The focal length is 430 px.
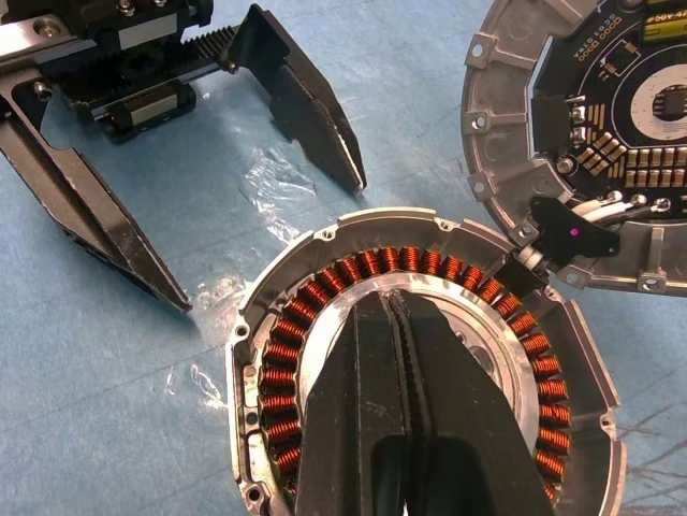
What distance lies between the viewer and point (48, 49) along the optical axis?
0.371 feet

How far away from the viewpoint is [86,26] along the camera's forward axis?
11.3 cm

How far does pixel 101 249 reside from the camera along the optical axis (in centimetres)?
11.1

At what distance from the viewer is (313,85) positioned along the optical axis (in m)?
0.155

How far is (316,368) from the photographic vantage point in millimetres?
106

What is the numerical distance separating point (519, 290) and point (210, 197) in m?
0.107

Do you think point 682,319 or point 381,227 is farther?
point 682,319

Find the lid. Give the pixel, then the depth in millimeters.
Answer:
(601, 129), 99 millimeters

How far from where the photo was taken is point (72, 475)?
0.108 m

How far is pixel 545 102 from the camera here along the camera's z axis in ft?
0.337

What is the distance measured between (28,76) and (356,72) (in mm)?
128

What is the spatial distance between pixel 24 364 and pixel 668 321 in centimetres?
21.4

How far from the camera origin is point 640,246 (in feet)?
0.329

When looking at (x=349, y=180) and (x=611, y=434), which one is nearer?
(x=611, y=434)

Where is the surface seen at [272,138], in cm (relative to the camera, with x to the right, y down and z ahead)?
(-2.6, -4.8, 16.7)

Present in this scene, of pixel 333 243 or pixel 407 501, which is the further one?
pixel 333 243

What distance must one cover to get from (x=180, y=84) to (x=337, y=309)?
0.349ft

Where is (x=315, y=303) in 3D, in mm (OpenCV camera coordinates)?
(-6, 12, 114)
